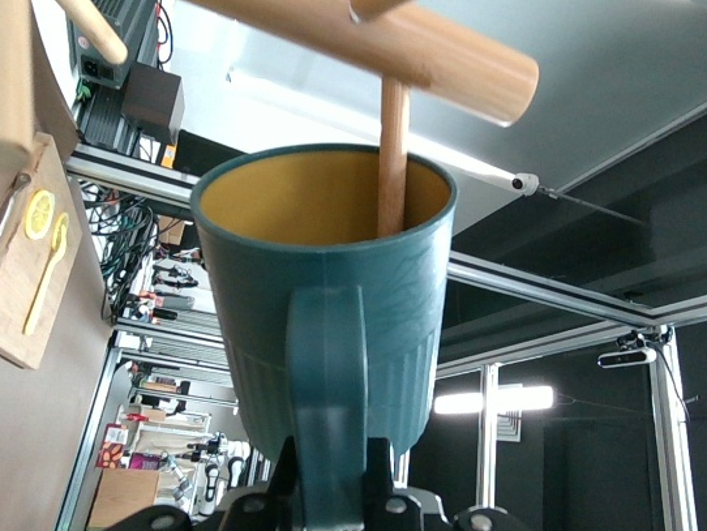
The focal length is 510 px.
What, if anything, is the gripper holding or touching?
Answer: The gripper is holding a teal mug by its handle.
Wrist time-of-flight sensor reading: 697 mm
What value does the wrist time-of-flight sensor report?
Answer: 697 mm
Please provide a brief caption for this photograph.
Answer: Robot gripper at work in a laboratory
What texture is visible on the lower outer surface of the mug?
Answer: Vertical ridges
how much farther is the spot at (41, 275) compared to the handle at pixel (326, 385)
Tell me briefly.
Answer: The spot at (41, 275) is 581 mm farther back.
